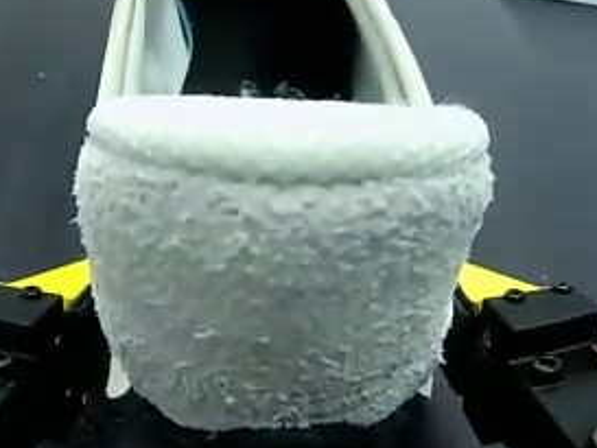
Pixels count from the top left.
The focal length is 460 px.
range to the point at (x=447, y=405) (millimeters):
130
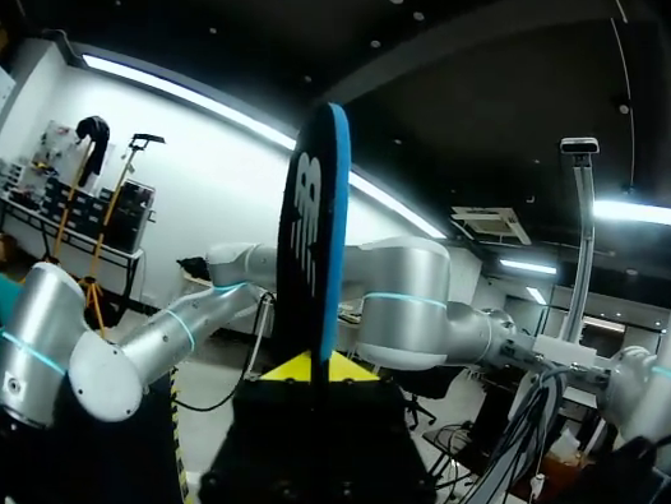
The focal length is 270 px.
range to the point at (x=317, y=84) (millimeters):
2624
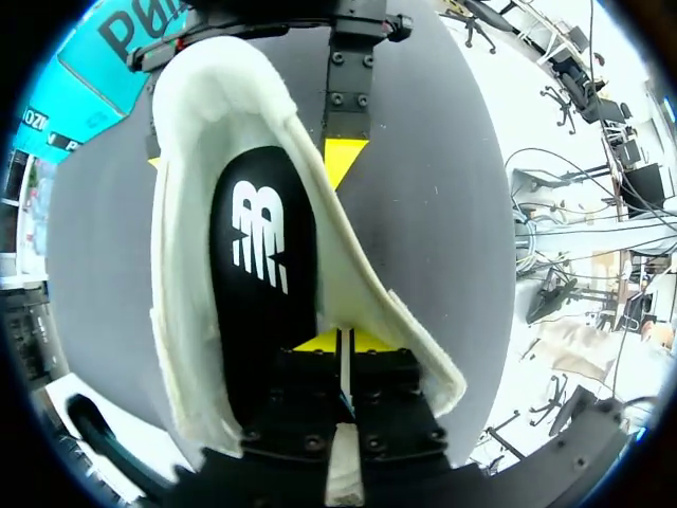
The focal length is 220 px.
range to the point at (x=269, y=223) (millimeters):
114
